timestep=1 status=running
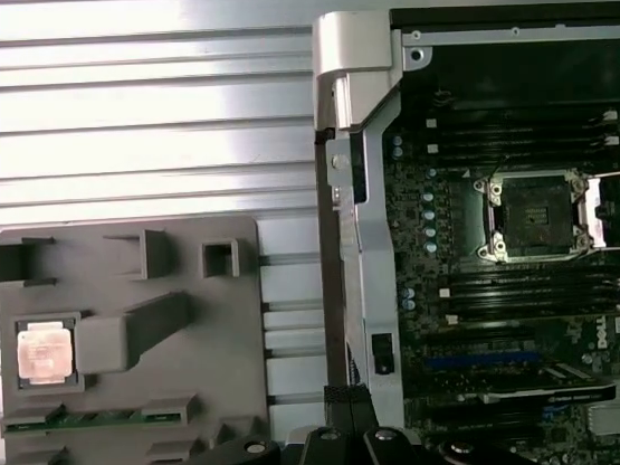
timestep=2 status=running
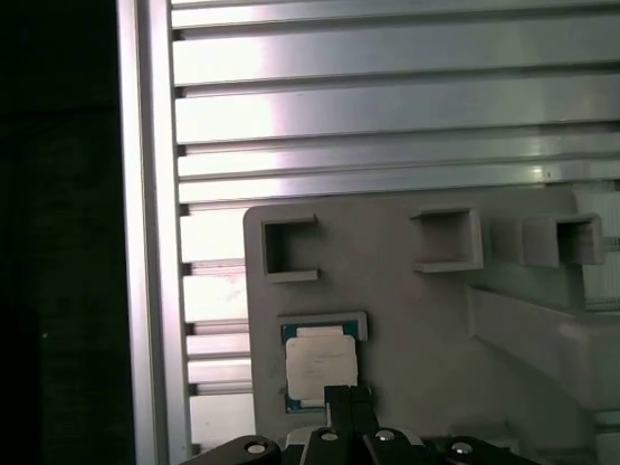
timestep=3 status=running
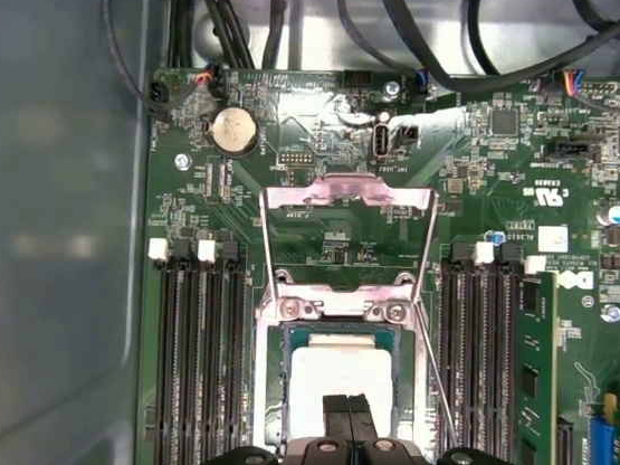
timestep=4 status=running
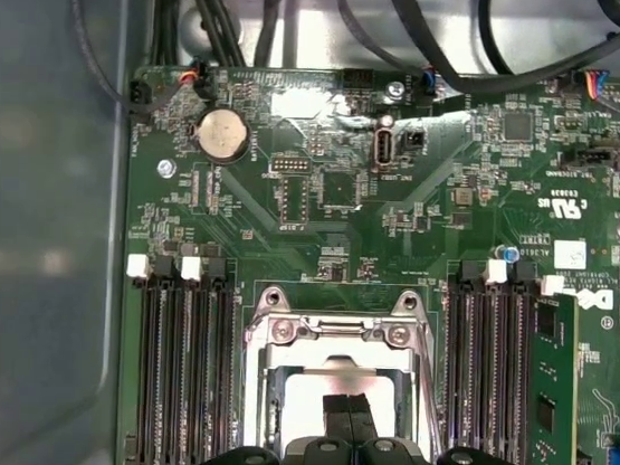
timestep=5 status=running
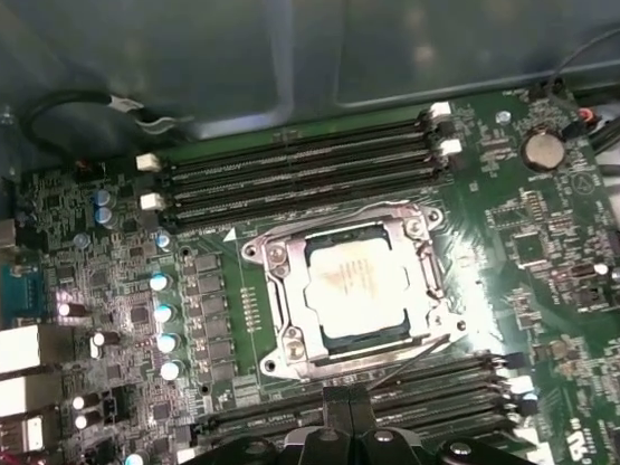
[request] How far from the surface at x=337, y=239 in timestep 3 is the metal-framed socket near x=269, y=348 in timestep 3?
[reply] 57 millimeters.
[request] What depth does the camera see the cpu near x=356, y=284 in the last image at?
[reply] 210 millimeters.
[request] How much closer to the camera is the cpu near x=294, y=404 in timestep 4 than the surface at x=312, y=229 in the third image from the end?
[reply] 29 millimeters.
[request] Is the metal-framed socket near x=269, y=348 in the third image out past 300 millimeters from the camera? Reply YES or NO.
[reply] NO.
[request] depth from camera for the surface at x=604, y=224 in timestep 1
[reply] 359 millimeters.
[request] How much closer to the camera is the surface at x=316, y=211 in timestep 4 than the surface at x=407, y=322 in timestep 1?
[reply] 177 millimeters.
